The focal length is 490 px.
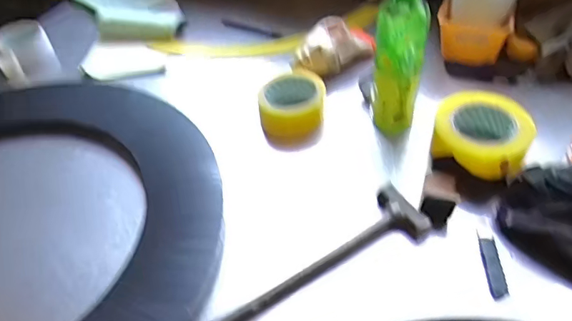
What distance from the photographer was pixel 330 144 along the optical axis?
29.53 inches

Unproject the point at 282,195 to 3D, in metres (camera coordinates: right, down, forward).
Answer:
(-0.005, 0.052, 0.743)

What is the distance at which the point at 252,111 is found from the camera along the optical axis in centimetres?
78.9

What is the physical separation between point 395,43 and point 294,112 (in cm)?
17.9

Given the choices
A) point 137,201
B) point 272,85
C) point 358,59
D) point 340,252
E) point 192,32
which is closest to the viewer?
point 340,252

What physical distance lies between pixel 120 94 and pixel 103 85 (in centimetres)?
5.4

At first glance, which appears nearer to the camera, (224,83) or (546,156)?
(546,156)

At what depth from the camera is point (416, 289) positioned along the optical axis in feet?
1.766

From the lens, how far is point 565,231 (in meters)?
0.536

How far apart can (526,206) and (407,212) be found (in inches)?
5.25

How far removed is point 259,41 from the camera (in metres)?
0.919

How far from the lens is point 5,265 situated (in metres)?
0.578

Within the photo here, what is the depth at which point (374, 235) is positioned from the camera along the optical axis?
1.892ft

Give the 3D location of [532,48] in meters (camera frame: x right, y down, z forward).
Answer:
(0.386, -0.176, 0.775)

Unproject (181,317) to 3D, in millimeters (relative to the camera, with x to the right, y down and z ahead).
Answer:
(-104, 157, 494)

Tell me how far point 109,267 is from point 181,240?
0.086 m

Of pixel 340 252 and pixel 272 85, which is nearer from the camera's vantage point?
pixel 340 252

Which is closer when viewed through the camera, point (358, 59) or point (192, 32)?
point (358, 59)

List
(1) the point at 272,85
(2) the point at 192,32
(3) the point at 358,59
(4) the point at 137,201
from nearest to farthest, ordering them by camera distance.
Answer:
(4) the point at 137,201, (1) the point at 272,85, (3) the point at 358,59, (2) the point at 192,32

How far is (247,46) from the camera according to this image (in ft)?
3.005

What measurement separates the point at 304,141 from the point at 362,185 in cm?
10.7

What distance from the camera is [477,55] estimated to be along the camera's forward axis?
778 mm

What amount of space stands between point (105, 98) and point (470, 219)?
56.3 centimetres
